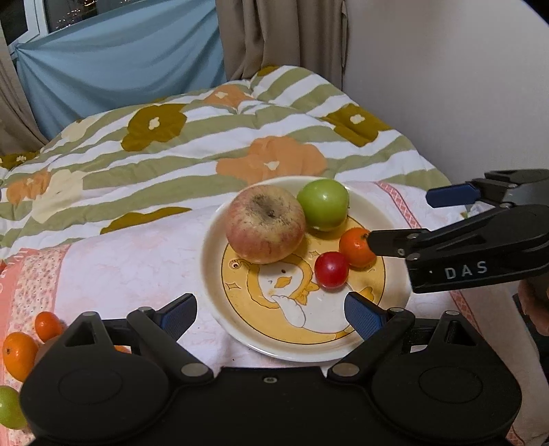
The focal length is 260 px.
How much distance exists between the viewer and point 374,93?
100.2 centimetres

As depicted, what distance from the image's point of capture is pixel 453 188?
0.577 ft

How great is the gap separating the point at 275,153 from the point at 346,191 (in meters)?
0.460

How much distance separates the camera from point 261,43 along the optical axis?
0.873 metres

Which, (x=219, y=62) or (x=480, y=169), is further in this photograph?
(x=219, y=62)

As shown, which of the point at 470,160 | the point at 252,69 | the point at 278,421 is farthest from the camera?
the point at 252,69

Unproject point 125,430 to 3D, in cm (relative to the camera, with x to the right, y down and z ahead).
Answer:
(-3.0, 3.9, 3.5)

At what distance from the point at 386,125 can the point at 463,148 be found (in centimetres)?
30.2

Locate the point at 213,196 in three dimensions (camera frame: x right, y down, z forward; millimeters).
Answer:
(-131, -97, 577)

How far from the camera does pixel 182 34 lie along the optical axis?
3.063ft

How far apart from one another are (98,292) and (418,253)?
0.979 ft

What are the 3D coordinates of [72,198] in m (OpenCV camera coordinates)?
(-0.597, -0.122, 0.597)

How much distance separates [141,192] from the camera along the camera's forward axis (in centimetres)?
60.3

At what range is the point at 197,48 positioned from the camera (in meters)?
1.023

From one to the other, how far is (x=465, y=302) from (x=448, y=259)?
192mm

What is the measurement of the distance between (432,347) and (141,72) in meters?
1.499

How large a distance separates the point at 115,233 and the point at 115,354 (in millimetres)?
287

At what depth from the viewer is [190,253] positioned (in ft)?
0.875

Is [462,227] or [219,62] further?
[219,62]

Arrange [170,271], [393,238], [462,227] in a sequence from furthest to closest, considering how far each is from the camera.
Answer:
[170,271] → [393,238] → [462,227]

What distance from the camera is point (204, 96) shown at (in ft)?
3.113

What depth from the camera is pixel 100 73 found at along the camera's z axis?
907 millimetres
